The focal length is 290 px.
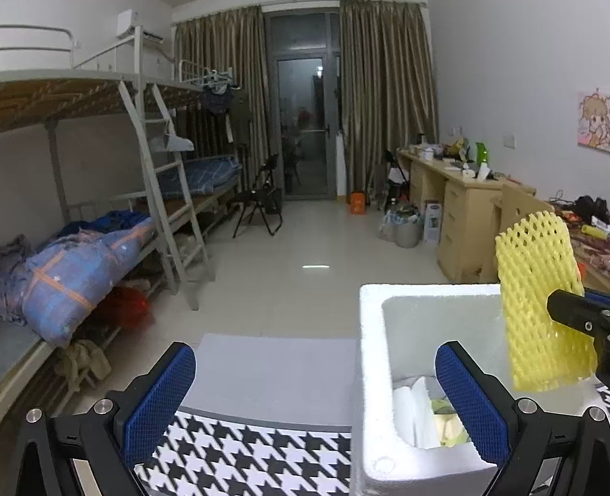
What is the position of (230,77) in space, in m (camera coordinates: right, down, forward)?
(-0.900, -2.042, 2.987)

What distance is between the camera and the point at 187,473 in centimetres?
22.3

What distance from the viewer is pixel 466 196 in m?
1.534

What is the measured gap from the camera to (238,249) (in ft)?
8.464

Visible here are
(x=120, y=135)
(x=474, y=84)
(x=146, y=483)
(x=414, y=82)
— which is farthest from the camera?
(x=414, y=82)

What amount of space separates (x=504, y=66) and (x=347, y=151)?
2.176 metres

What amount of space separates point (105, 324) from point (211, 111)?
6.812ft

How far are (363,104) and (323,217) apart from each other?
1493mm

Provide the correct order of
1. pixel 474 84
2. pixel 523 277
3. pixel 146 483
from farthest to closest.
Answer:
pixel 474 84, pixel 146 483, pixel 523 277

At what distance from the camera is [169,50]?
2.946 metres

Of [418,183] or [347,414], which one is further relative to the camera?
[418,183]

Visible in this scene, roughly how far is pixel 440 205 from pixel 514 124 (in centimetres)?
96.6

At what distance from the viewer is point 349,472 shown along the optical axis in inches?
9.01

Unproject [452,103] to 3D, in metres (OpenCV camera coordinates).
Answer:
(1.602, -1.607, 2.639)

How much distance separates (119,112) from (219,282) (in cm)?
203.7

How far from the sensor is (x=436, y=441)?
0.184m

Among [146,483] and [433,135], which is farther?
[433,135]

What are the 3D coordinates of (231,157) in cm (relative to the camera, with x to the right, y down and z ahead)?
(-91.3, -111.1, 340.7)

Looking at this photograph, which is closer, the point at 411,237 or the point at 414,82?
the point at 411,237

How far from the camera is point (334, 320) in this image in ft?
5.330

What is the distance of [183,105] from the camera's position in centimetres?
298.8

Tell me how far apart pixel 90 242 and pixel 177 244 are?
108.8cm

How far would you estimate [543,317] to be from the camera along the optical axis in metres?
0.127
